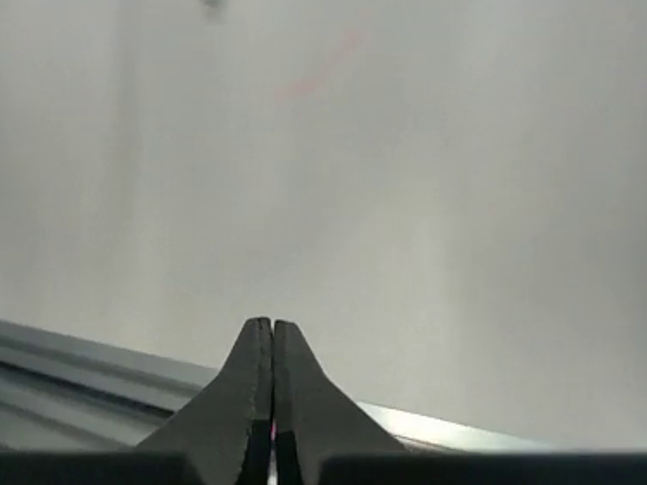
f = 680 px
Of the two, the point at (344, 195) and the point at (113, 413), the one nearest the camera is the point at (344, 195).
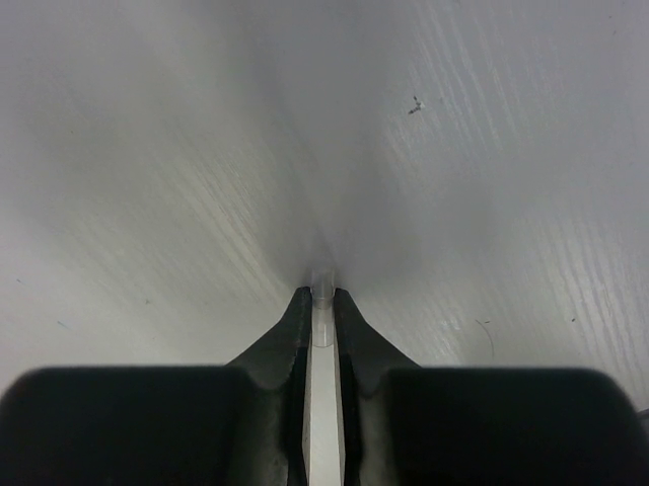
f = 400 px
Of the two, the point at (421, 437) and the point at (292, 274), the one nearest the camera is the point at (421, 437).
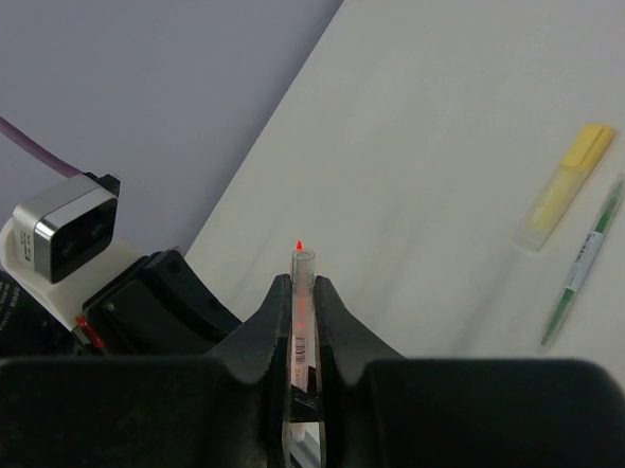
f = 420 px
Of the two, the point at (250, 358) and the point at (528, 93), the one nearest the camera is the point at (250, 358).
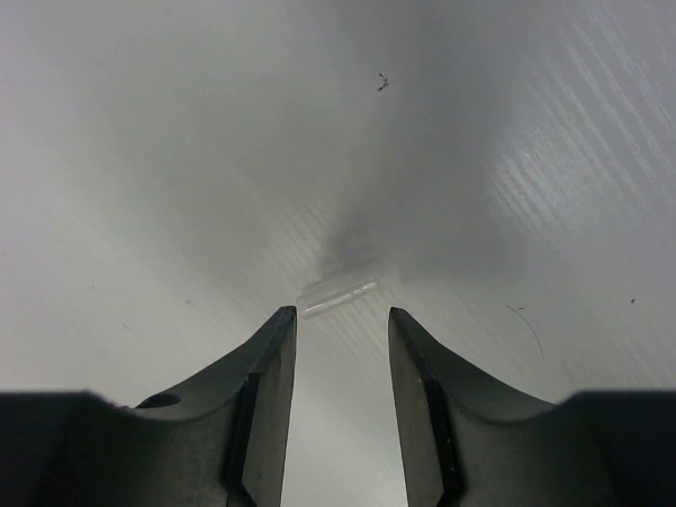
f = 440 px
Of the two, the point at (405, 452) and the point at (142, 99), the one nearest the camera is the point at (405, 452).
